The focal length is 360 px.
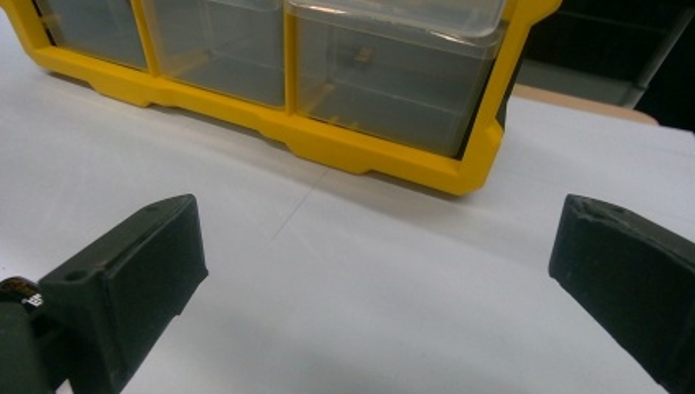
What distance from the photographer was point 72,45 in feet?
0.98

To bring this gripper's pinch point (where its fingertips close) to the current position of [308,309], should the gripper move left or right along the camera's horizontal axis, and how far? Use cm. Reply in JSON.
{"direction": "left", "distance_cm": 2.6}

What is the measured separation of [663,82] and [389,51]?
1481mm

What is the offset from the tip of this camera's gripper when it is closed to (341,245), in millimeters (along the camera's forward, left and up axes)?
(84, 12, -20)

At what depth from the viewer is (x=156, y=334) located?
0.230 ft

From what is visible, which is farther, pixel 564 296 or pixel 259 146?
pixel 259 146

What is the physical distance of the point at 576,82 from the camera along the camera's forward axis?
4.318ft

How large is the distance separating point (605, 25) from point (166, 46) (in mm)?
1437

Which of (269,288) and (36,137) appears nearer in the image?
(269,288)

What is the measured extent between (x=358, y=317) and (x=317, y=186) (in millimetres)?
96

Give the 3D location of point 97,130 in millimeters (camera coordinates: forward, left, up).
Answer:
(261, 184, 49)

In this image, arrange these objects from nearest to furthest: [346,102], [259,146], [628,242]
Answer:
1. [628,242]
2. [346,102]
3. [259,146]

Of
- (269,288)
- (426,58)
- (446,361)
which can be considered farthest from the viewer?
(426,58)

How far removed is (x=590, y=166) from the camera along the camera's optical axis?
0.906ft

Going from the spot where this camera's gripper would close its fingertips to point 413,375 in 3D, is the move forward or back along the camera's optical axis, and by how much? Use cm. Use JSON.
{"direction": "forward", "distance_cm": 3.3}

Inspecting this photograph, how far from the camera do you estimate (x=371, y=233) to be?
204 millimetres

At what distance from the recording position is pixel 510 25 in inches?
6.31

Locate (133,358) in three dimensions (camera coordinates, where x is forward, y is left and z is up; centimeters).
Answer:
(6.3, 3.8, -2.9)

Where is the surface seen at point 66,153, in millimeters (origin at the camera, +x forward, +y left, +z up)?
(237, 188, 29)

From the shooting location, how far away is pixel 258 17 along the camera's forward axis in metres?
0.22

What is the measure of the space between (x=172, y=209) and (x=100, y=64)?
0.29 m

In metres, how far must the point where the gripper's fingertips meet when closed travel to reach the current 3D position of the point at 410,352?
0.07

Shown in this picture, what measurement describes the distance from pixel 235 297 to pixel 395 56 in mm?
153

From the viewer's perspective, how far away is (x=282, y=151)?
0.26 m

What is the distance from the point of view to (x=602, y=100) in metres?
1.32

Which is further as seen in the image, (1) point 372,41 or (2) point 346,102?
(2) point 346,102
